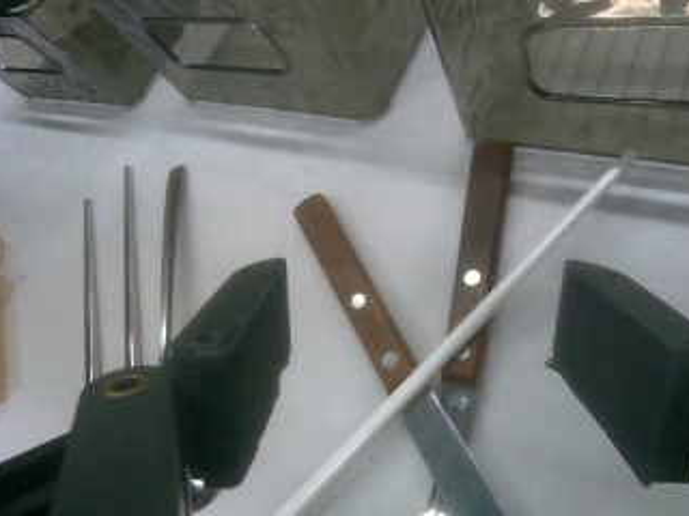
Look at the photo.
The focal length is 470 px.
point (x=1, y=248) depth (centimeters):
30.9
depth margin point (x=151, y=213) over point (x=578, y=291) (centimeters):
18.5
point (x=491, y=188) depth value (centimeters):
17.7
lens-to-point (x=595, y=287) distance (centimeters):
8.2
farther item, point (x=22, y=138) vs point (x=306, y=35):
point (x=22, y=138)
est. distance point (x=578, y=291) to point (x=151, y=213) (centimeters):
24.2
